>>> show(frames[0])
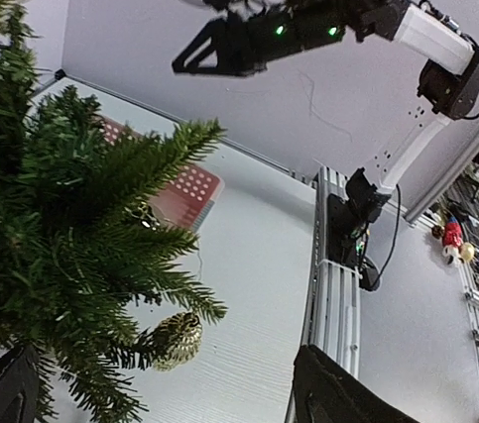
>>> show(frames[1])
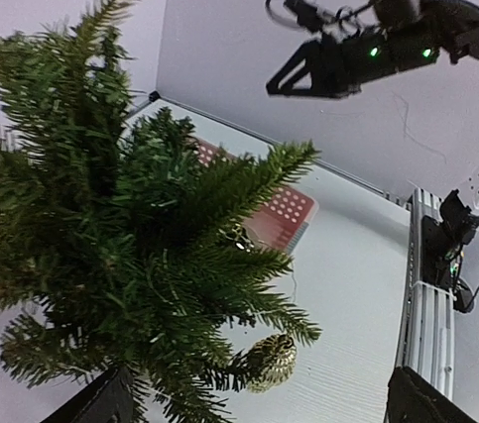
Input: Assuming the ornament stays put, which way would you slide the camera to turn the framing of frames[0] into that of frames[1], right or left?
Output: left
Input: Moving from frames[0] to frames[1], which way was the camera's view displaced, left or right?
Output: left
